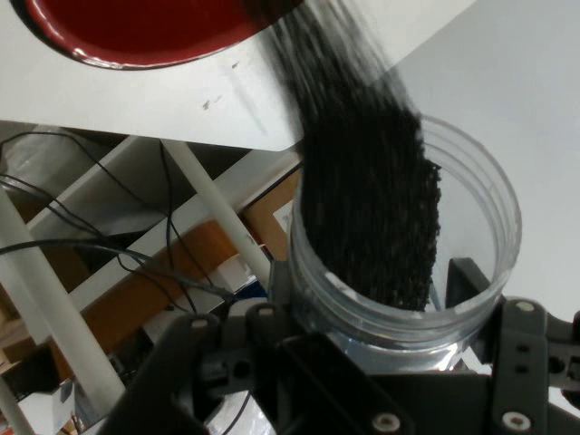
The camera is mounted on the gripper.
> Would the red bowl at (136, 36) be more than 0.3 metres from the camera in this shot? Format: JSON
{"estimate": false}
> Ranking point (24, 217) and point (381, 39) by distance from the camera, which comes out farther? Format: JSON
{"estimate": "point (24, 217)"}
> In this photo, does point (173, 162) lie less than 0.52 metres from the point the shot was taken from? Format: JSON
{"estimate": false}
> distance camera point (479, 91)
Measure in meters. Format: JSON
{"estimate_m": 0.864}
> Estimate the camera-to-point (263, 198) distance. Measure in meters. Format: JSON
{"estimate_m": 1.283}
